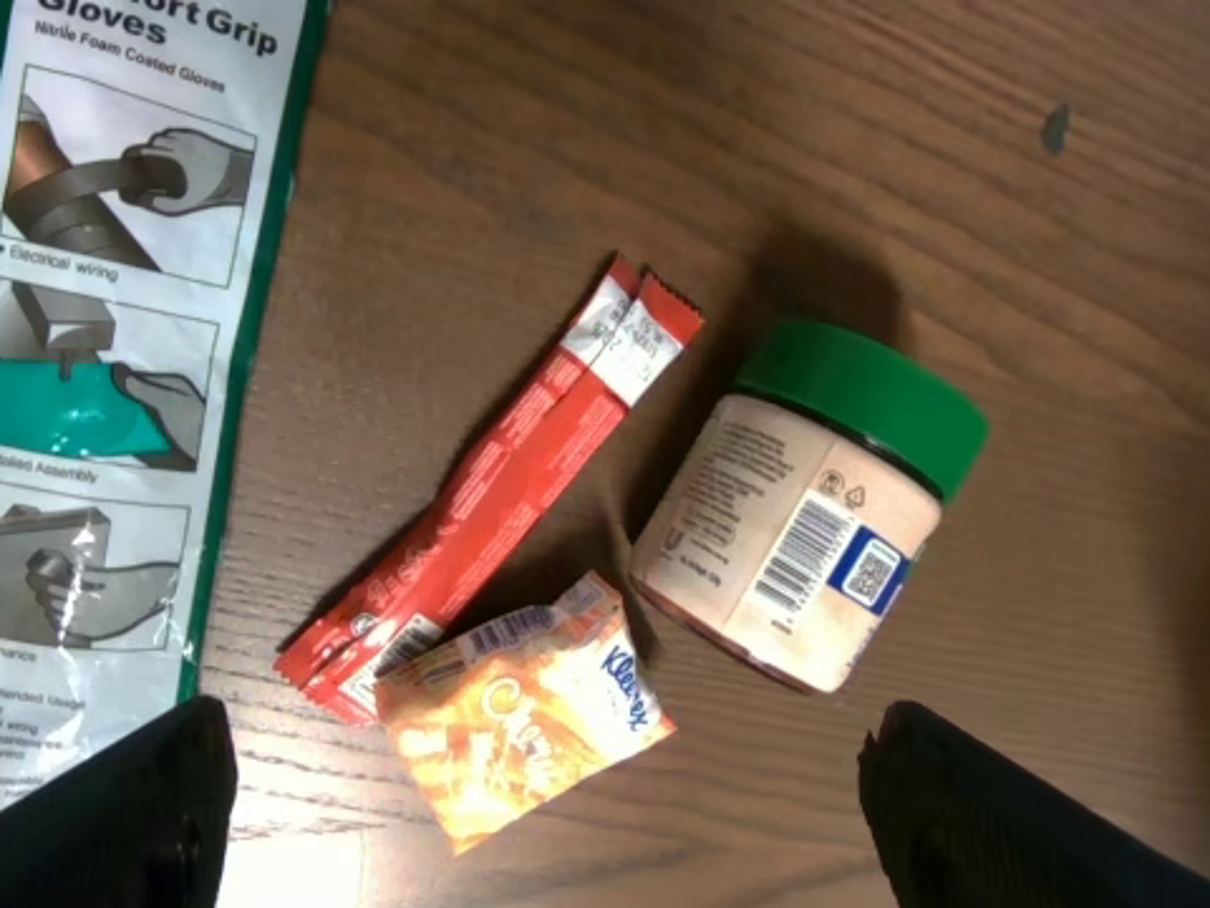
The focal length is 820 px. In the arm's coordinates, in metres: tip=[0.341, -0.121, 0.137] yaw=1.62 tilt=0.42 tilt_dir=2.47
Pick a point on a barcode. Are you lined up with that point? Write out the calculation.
Barcode: at (787, 583)
Where the gripper would land: (398, 500)
Offset right in the picture: about 0.087 m
Offset up in the picture: about -0.012 m
Picture right, in the arm's axes = (cos(yaw), sin(yaw)) = (cos(1.62), sin(1.62)) = (-0.049, 0.999)
Picture up, in the arm's axes = (-sin(yaw), cos(yaw)) = (-0.999, -0.049)
Move = offset right * picture right + offset up * picture up = 0.087 * (-0.049, 0.999) + (-0.012) * (-0.999, -0.049) = (0.008, 0.088) m
Goal = tip + move = (0.341, -0.121) + (0.008, 0.088) = (0.349, -0.033) m
Distance to move = sqrt(0.008^2 + 0.088^2) = 0.088 m
Lined up (within 0.02 m)? 0.088 >= 0.02, so no
